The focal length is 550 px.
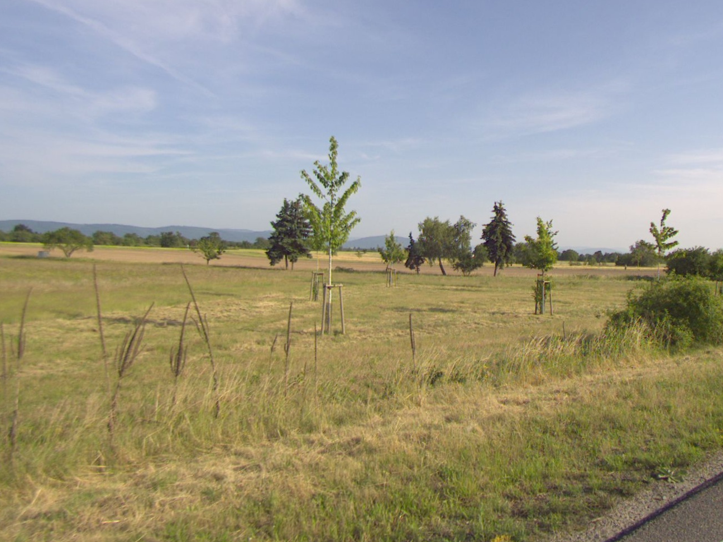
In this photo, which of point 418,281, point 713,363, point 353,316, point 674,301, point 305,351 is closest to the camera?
point 713,363

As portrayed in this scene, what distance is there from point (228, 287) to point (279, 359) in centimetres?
2183

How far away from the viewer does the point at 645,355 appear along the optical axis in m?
11.8

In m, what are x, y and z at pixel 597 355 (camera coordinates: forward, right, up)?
(11.85, 5.22, -1.82)

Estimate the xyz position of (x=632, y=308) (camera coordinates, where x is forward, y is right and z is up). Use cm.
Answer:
(1459, 747, -99)

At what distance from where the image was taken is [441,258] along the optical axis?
72108mm

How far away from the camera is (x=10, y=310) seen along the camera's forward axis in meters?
20.5

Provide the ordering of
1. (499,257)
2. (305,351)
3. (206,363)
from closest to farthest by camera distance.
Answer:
1. (206,363)
2. (305,351)
3. (499,257)

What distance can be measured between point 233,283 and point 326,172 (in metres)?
23.5

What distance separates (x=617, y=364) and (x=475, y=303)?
16034 mm

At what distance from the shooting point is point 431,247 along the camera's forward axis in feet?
233

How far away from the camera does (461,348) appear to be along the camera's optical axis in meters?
14.8

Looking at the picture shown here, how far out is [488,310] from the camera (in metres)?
24.4

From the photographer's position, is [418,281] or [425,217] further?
[425,217]

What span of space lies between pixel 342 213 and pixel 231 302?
1111 centimetres

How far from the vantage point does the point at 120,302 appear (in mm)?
23515

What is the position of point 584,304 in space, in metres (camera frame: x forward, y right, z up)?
(27.25, 11.38, -1.66)

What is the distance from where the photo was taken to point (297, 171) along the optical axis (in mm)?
16786

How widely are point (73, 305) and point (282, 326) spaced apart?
337 inches

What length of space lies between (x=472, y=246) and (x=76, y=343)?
193 ft

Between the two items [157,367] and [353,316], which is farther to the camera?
[353,316]

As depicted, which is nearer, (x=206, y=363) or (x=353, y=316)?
(x=206, y=363)

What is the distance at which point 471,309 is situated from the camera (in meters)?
24.5
